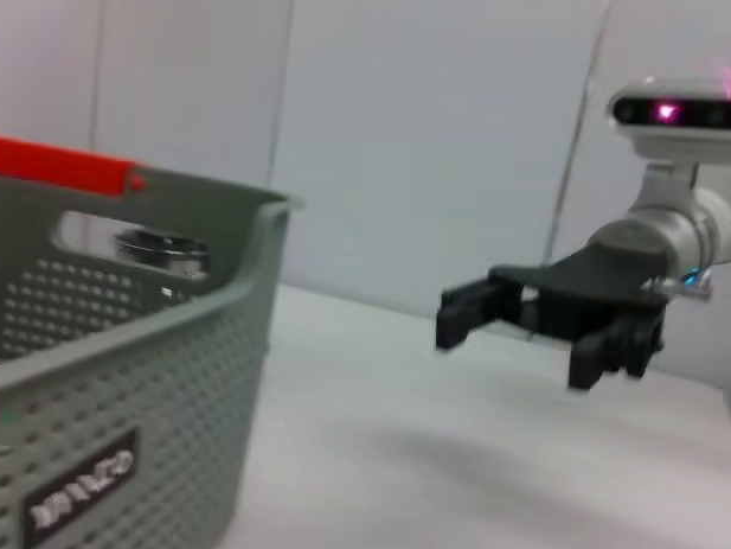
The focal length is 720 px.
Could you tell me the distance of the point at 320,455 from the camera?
1.704 feet

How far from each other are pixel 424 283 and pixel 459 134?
0.195 meters

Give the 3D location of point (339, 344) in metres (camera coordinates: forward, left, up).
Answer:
(0.777, 0.028, -0.076)

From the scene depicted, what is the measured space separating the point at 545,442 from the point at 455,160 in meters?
0.414

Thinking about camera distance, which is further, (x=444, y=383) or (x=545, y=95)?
(x=545, y=95)

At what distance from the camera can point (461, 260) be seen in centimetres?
92.0

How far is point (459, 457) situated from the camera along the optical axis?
0.554 meters

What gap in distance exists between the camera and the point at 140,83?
0.677 metres

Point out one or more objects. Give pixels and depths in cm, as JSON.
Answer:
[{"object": "bin wall", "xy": [127, 406], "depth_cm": 26.2}]

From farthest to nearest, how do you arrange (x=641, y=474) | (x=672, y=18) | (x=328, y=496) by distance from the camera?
1. (x=672, y=18)
2. (x=641, y=474)
3. (x=328, y=496)

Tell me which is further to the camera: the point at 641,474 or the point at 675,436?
the point at 675,436

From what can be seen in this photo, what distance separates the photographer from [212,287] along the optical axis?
0.428 m

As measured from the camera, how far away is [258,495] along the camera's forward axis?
0.456m

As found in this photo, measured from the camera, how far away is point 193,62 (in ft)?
2.488

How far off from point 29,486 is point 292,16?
83.5cm

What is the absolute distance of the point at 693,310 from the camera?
84.0 centimetres

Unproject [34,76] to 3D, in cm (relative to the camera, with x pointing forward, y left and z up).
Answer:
(54.9, 25.0, 15.0)

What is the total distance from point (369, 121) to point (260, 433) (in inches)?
20.25
